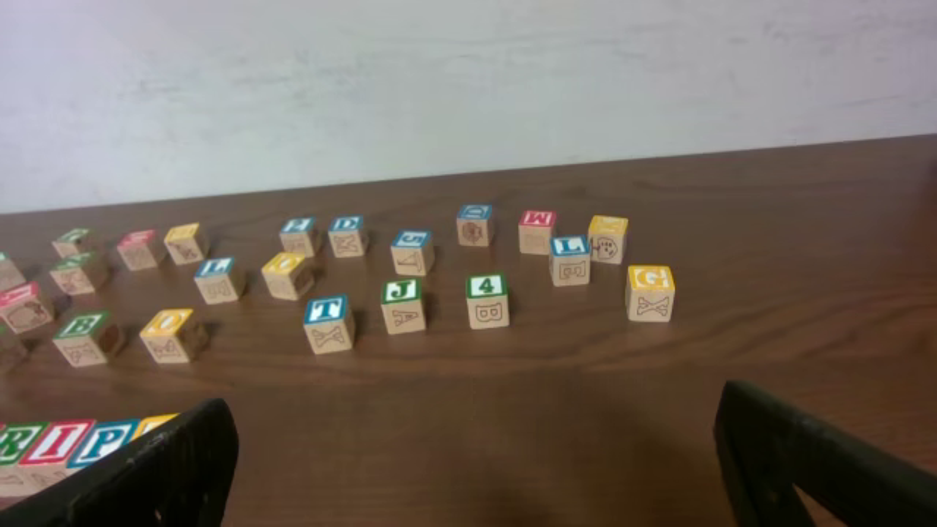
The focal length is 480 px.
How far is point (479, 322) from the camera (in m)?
0.363
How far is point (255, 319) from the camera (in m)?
0.405
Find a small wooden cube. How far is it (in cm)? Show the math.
Position in the image: (652, 287)
Opposite edges: (650, 265), (650, 321)
Size in the image = 321 - 265 = 56 px
True size ≈ 4.1 cm
Depth = focal length · true size / size in the image = 480 · 4.1 / 56 = 35.1 cm
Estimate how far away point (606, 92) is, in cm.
55.8
